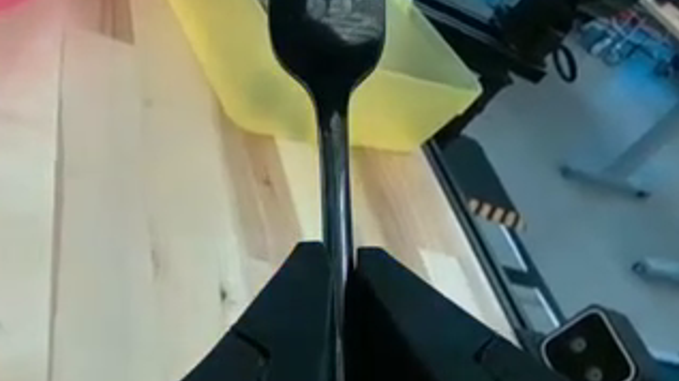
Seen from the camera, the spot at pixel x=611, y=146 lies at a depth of 3.753 m.
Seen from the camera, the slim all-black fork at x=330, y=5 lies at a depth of 0.107 m.
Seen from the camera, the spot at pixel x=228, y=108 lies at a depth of 0.403 m.
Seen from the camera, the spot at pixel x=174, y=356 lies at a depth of 0.266 m.
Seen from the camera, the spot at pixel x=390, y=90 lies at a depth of 0.426 m.
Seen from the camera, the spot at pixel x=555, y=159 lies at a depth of 3.199 m.
